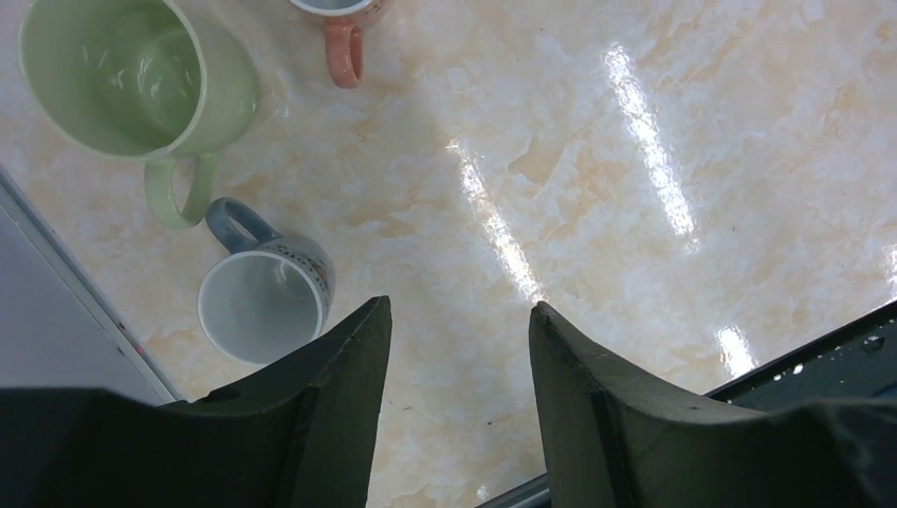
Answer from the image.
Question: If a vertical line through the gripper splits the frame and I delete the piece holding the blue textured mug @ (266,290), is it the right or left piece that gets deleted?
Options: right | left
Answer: left

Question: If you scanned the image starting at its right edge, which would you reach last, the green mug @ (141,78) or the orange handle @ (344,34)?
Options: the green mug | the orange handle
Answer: the green mug

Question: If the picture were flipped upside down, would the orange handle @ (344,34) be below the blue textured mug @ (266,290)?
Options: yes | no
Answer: yes

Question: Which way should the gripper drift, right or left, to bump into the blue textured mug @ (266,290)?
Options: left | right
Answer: left

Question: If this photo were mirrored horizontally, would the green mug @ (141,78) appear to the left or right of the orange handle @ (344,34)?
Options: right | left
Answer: right

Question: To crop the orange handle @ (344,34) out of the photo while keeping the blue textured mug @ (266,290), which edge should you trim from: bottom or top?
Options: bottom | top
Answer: top

